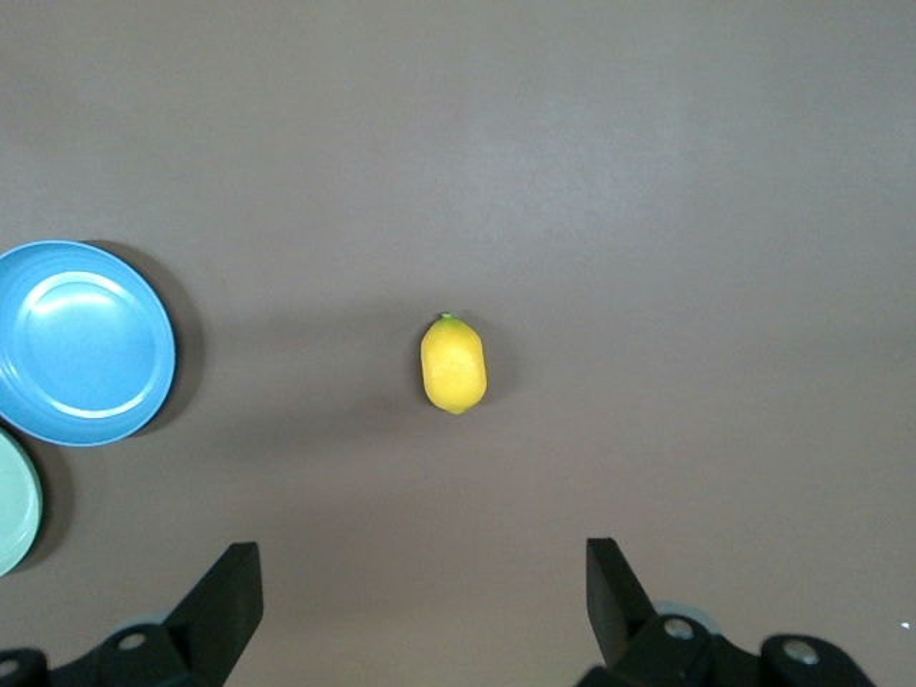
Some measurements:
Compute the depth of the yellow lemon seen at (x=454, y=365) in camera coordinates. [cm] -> I'd estimate 48.0 cm.
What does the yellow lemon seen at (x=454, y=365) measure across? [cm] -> About 5.6 cm, judging by the image.
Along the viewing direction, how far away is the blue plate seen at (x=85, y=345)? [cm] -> The camera is 53.1 cm from the blue plate seen at (x=85, y=345).
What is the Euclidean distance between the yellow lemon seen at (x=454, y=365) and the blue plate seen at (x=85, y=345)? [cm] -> Close to 36.2 cm.
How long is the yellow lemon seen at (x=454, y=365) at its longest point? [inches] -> I'd put the yellow lemon seen at (x=454, y=365) at 3.6 in.
